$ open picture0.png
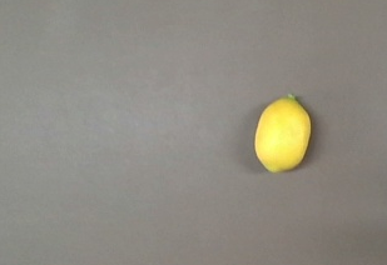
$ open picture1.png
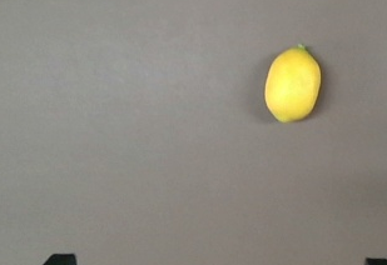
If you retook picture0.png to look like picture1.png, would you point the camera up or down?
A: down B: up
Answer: A
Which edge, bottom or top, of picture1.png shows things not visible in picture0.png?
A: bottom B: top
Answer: A
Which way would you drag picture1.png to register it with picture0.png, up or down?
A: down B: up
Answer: A
